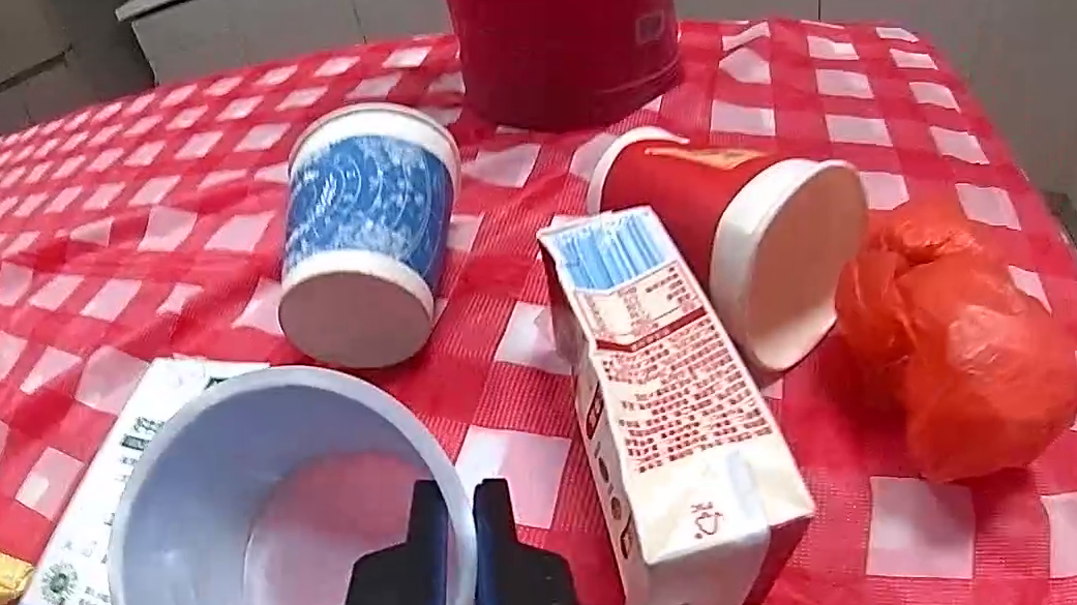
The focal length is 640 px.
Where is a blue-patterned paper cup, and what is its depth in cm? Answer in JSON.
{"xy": [369, 234], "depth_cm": 20.2}
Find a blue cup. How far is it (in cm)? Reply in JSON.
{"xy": [261, 503], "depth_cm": 14.4}
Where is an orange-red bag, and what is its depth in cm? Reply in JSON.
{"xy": [964, 348], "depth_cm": 11.8}
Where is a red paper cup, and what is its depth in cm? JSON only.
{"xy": [737, 223], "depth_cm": 15.4}
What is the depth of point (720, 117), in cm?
29.7
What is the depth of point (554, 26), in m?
0.282
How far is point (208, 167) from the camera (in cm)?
39.8
